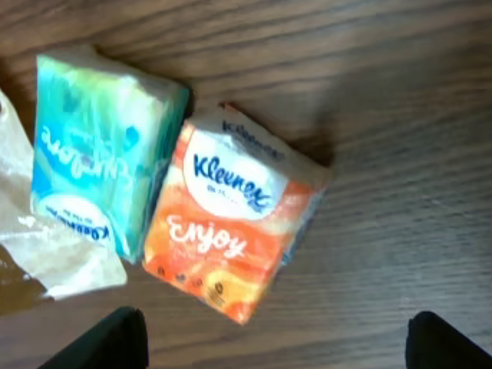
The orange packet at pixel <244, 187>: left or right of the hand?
My answer: left.
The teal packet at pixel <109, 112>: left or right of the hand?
I'd say left.
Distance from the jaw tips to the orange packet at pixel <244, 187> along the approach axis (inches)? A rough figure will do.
Roughly 3 in ahead of the tips.
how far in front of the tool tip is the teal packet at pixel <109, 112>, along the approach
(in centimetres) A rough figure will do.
Estimated 9 cm.
